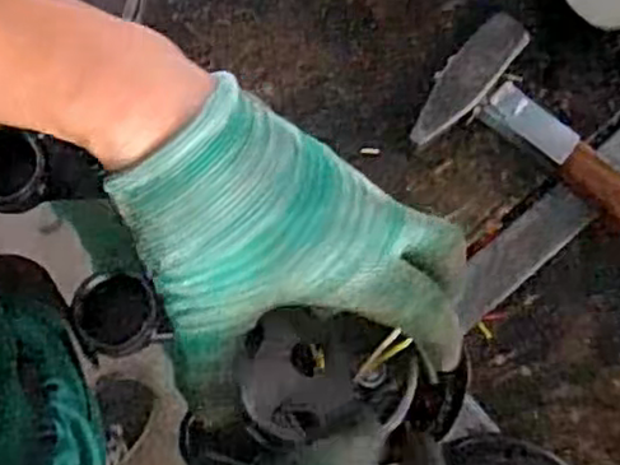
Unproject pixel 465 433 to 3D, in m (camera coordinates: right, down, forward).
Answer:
(0.101, 0.130, 0.584)

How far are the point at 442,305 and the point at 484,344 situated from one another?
257 mm

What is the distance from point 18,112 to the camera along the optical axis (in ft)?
1.048

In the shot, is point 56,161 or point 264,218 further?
point 56,161

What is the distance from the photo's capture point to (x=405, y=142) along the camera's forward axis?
23.76 inches

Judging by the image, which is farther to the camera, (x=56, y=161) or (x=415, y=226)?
(x=56, y=161)

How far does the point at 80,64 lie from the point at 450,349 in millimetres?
192

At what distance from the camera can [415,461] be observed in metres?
0.364

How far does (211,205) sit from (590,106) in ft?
1.405

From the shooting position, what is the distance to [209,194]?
313 millimetres

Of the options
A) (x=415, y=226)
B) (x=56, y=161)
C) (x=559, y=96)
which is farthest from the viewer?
(x=559, y=96)

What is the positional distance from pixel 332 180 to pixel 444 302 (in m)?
0.070

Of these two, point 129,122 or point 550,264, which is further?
point 550,264

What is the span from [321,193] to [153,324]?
263 mm

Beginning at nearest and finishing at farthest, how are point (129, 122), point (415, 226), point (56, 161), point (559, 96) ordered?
1. point (129, 122)
2. point (415, 226)
3. point (56, 161)
4. point (559, 96)

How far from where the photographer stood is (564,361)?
0.606 metres

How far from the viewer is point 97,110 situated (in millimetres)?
306

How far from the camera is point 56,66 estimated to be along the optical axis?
1.005ft

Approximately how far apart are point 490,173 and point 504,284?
8.0 cm

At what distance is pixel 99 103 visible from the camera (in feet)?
1.007

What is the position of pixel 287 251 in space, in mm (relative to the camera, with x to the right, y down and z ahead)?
(-9, 7, 321)

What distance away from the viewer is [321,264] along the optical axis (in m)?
0.325

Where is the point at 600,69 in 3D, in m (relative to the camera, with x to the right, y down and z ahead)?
(0.219, -0.125, 0.656)
